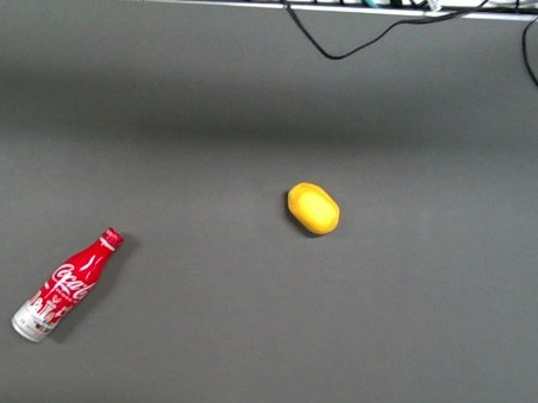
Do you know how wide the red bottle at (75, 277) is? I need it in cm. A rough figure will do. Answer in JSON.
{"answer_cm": 5}

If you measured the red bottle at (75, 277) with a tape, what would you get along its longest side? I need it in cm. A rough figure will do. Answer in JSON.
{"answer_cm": 19}

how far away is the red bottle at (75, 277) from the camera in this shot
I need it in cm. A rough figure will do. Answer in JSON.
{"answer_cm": 63}

